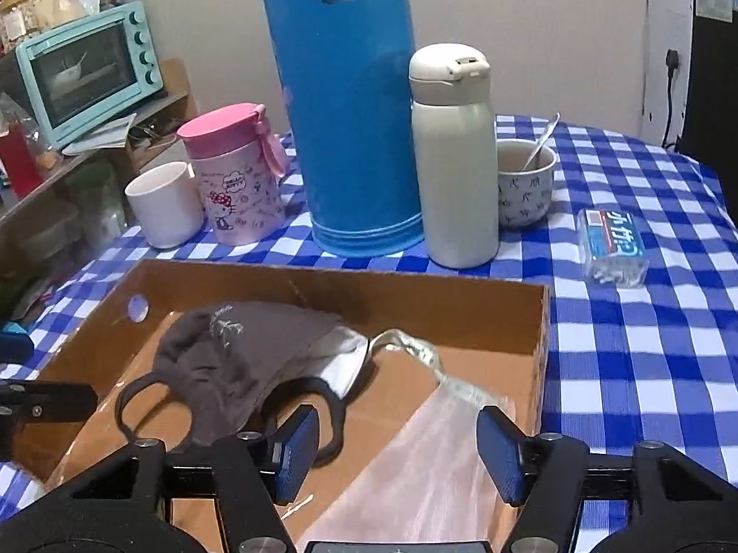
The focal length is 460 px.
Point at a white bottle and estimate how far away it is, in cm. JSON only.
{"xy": [448, 75], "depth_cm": 29.6}
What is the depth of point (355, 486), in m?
0.236
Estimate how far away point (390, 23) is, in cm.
32.1
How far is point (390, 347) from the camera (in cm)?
33.4
